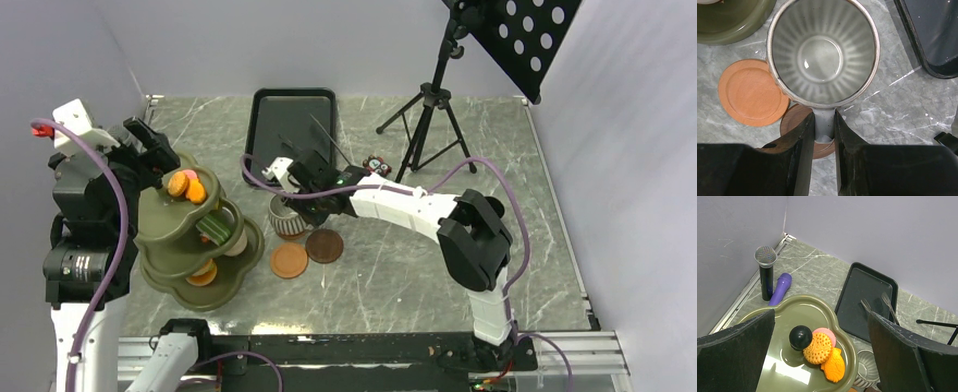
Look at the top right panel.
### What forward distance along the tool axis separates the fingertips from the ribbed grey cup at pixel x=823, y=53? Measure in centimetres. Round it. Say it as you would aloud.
five centimetres

